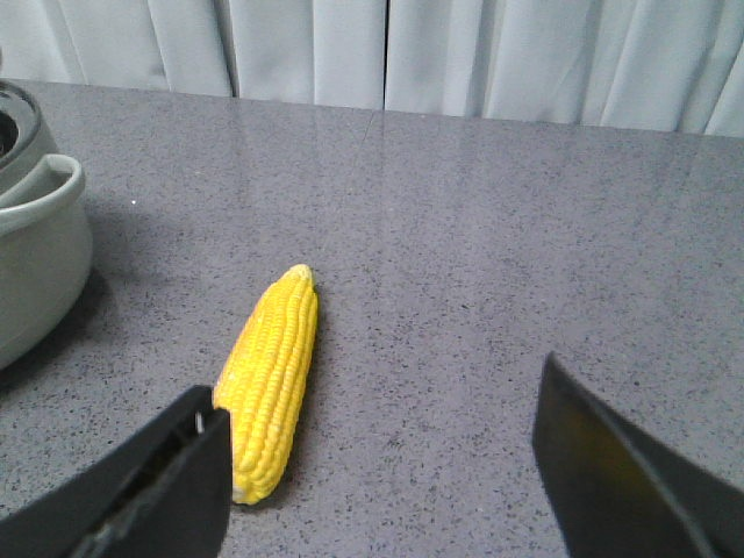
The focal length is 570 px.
remaining stroke from the jaw tips to the pot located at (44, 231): 24.0 cm.
required lateral move for the corn: Left.
the corn along-axis offset from fingertips: 17.3 cm.
the pot L/R of the jaws: Left.
